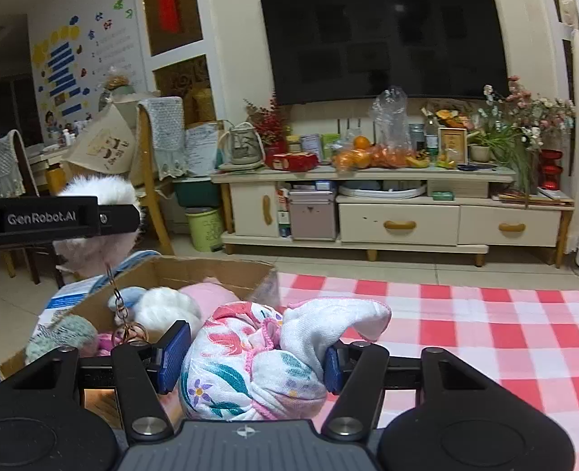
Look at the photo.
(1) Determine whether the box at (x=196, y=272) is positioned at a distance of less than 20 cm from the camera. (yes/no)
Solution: no
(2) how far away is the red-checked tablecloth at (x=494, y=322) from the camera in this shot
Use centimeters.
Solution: 41.2 cm
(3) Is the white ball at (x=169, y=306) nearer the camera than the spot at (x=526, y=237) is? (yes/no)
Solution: yes
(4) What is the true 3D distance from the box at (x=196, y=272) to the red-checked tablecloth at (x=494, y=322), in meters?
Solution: 0.427 m
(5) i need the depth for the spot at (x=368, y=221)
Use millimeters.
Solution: 1547 mm
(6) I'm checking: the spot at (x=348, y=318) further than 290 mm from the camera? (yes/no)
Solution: no
